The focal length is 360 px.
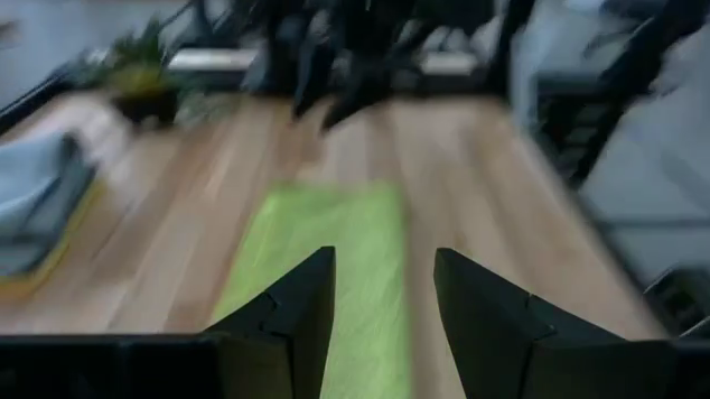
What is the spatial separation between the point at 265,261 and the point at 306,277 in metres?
0.28

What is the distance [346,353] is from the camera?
28.1 cm

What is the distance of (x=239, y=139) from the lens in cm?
51.8

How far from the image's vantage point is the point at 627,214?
178.6 centimetres

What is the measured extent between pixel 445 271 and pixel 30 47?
14.128 feet

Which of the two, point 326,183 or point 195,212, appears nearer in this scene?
point 195,212

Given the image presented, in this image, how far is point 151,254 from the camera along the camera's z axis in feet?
1.16

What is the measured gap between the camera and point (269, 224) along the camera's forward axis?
389mm

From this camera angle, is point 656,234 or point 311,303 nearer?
point 311,303

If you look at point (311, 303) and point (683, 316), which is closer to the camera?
point (311, 303)

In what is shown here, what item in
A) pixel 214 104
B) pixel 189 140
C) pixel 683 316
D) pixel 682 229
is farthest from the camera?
pixel 682 229

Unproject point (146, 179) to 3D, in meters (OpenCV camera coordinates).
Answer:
(-0.254, -0.024, 0.441)

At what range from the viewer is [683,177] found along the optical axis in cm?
204.5

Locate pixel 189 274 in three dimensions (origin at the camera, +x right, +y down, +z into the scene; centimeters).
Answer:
(-15.3, 6.9, 33.5)

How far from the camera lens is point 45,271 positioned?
1.053 ft

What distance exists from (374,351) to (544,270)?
7.41 inches

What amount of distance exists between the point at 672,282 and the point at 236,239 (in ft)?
1.28

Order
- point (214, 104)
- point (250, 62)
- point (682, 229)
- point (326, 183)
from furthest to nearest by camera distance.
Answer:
point (682, 229), point (250, 62), point (214, 104), point (326, 183)

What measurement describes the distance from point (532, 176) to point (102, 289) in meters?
0.49

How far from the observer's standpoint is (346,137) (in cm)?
53.2

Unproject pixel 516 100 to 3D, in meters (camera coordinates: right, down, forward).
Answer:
(0.253, -0.155, 0.563)

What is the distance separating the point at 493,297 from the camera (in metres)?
0.07

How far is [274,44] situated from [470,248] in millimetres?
438
